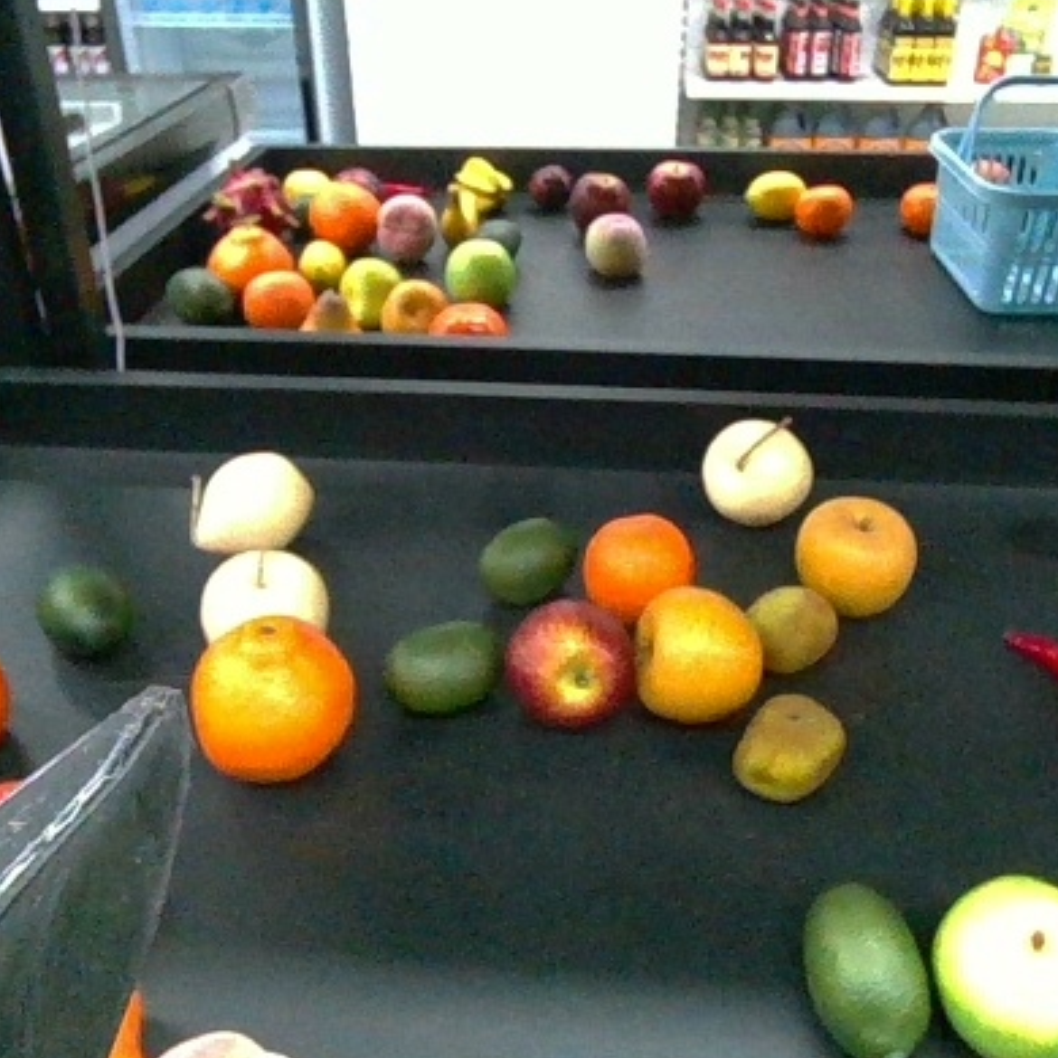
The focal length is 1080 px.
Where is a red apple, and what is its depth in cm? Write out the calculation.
Pixel: (571, 649)
Edges: (505, 664), (633, 664)
Size in pixels = 633 − 505 = 128 px
Physical size ≈ 8.2 cm
Distance from the camera = focal length × physical size / size in pixels = 1080 × 8.2 / 128 = 69.2 cm
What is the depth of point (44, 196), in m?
1.012
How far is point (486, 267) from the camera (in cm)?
133.7
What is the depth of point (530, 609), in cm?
81.1
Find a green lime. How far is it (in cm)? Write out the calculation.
Pixel: (443, 665)
Edges: (386, 668), (500, 668)
Size in pixels = 500 − 386 = 114 px
Physical size ≈ 7.4 cm
Distance from the camera = focal length × physical size / size in pixels = 1080 × 7.4 / 114 = 70.1 cm
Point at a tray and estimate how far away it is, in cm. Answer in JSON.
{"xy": [497, 921], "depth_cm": 58.0}
